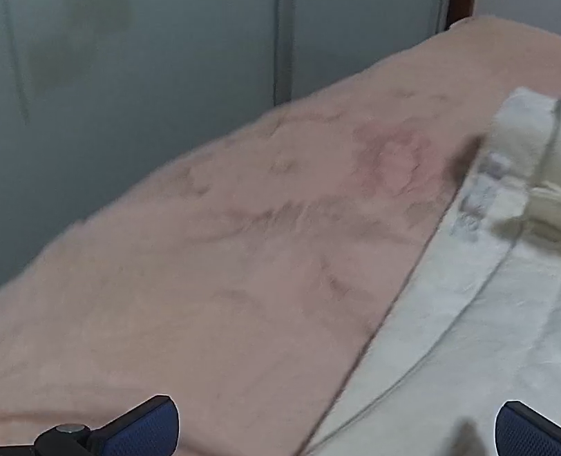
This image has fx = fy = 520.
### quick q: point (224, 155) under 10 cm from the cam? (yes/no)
no

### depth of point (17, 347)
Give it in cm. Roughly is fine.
Point (17, 347) sits about 22 cm away.

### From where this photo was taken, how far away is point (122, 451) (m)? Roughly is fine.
Around 0.11 m.

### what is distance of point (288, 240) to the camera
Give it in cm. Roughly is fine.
28 cm or so.

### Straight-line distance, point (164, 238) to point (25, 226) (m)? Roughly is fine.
Close to 0.49 m.

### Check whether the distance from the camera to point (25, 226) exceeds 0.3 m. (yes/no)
yes

